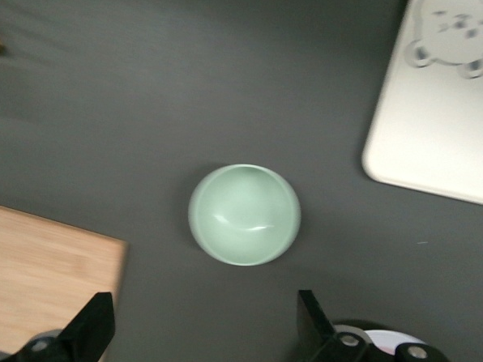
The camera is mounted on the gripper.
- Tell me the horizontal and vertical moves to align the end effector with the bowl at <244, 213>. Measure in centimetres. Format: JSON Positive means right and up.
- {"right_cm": 3.6, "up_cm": 0.8}
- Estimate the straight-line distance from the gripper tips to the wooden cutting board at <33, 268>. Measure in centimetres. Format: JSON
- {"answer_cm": 43.0}
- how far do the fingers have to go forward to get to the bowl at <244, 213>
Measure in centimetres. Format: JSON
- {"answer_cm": 28.8}
